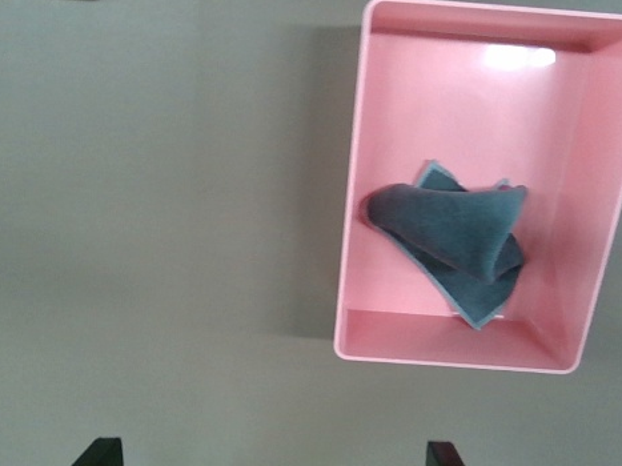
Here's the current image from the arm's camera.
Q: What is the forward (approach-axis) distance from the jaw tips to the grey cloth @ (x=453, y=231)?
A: 33.7 centimeters
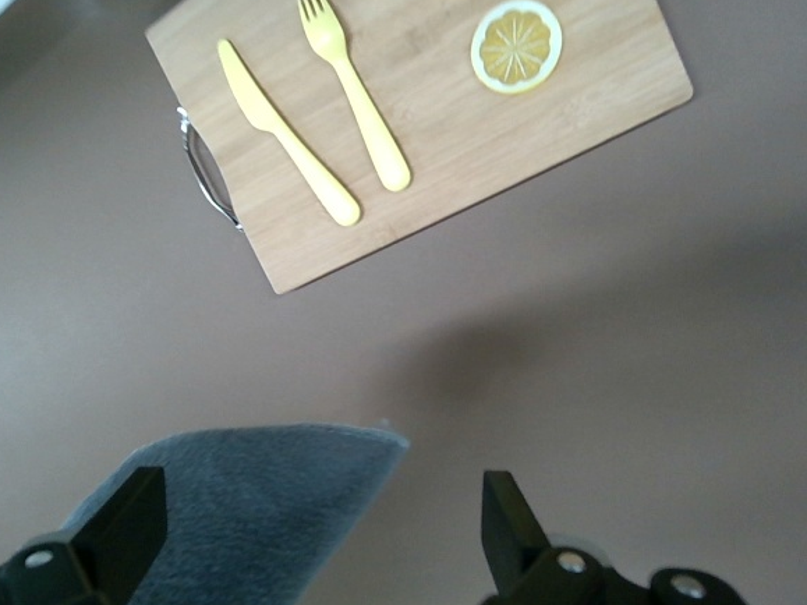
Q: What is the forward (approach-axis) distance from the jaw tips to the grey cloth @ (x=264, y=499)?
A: 2.5 centimeters
